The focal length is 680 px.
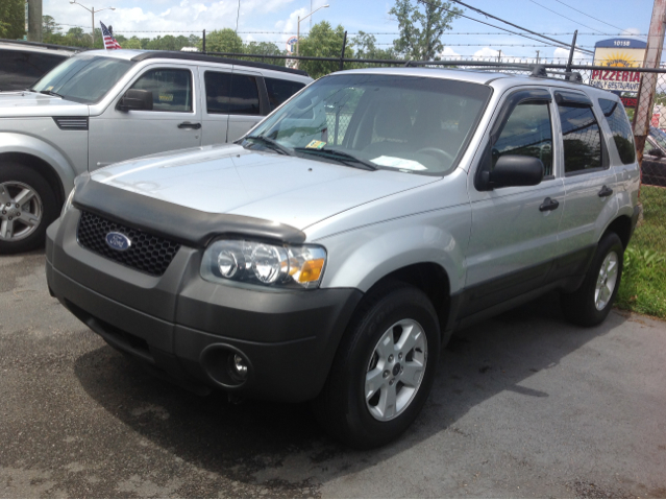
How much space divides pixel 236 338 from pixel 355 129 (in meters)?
1.93

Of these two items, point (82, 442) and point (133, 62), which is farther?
point (133, 62)

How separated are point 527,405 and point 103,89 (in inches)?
200

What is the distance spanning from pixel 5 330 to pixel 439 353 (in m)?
2.80

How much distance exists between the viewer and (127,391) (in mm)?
3669

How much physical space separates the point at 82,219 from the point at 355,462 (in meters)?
1.79

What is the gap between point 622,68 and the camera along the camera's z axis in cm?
798

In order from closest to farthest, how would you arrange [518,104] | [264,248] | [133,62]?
[264,248], [518,104], [133,62]

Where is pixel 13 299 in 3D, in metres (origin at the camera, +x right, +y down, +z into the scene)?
(-2.36, 0.36, 4.99)

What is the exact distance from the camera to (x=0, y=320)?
455 cm

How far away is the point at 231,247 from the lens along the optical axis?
2.80m

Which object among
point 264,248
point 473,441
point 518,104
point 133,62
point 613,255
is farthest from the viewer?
point 133,62

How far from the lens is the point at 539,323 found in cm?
563

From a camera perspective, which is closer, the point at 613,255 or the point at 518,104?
the point at 518,104

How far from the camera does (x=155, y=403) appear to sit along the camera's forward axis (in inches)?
141

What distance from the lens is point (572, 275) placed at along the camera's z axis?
16.2 ft

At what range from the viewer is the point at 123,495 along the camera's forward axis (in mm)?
2785

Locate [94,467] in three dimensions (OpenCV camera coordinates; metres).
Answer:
(-1.05, 0.95, 2.96)

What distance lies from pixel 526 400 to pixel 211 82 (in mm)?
4976

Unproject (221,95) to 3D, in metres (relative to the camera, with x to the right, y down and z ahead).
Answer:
(-1.23, -1.70, 7.46)

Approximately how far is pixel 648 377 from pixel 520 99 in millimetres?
2136

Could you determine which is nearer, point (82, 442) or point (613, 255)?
point (82, 442)

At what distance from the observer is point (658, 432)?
383 cm
